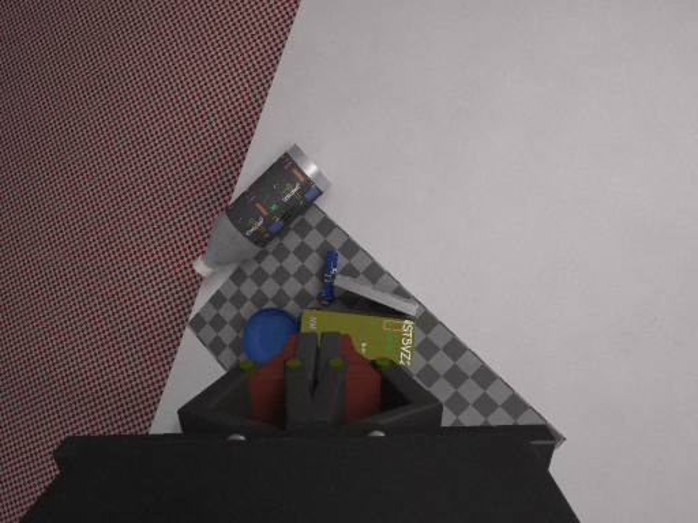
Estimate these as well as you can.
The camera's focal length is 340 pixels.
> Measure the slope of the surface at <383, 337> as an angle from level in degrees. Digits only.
0
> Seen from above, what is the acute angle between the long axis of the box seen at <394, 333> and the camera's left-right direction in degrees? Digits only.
5
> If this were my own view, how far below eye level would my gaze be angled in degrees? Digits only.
77
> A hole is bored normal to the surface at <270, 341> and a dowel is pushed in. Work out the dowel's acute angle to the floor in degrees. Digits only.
90
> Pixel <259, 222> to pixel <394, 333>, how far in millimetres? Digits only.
209
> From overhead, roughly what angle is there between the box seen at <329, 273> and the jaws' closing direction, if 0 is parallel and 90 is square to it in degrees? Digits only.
82
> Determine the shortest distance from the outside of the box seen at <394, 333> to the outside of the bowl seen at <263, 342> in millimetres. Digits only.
5
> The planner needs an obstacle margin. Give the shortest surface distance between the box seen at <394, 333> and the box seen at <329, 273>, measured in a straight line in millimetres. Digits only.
6
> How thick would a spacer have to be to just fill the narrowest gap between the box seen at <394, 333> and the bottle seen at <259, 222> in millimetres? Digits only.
101
